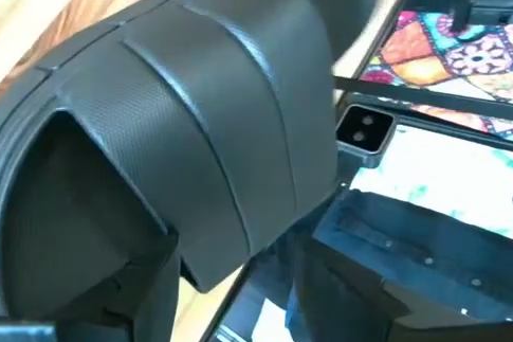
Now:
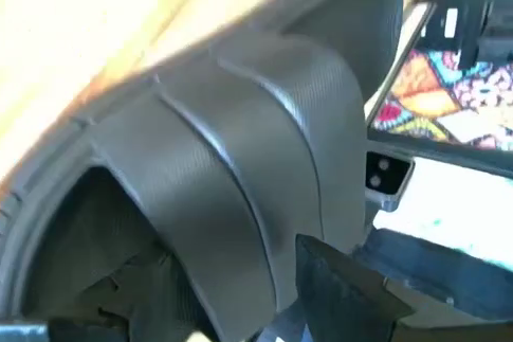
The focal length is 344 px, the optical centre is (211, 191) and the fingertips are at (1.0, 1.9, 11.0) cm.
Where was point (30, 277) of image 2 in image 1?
[5, 222]
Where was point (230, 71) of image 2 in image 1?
[195, 13]
